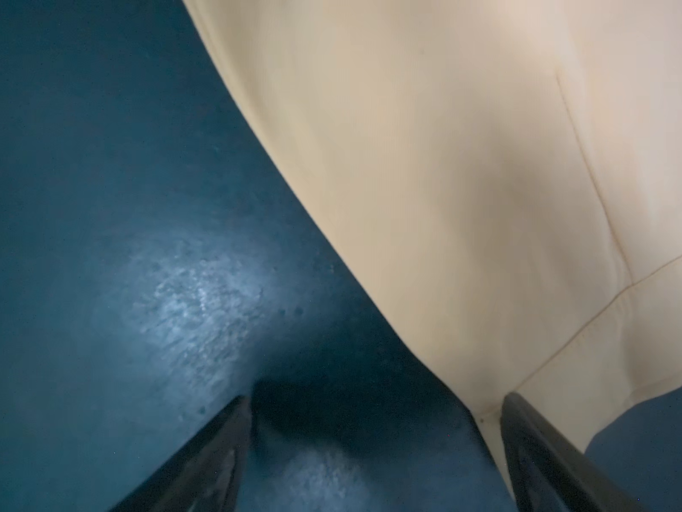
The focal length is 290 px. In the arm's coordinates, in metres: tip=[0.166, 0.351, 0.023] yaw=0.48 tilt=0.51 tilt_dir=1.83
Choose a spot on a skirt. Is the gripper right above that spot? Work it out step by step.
Skirt: at (485, 177)
Going straight down, the gripper lands at: (366, 394)
Error right in the image ~ 0.047 m
Error up in the image ~ 0.077 m
Image right, in the arm's axes = (cos(yaw), sin(yaw)) = (cos(0.48), sin(0.48)) = (0.887, 0.462)
Image up, in the arm's axes = (-sin(yaw), cos(yaw)) = (-0.462, 0.887)
Move = error right * image right + error up * image up = 0.047 * (0.887, 0.462) + 0.077 * (-0.462, 0.887) = (0.006, 0.090) m
Target = tip + move = (0.166, 0.351) + (0.006, 0.090) = (0.172, 0.441) m
Distance to move = sqrt(0.006**2 + 0.090**2) = 0.090 m
Lined up (within 0.02 m)? 0.090 >= 0.02, so no
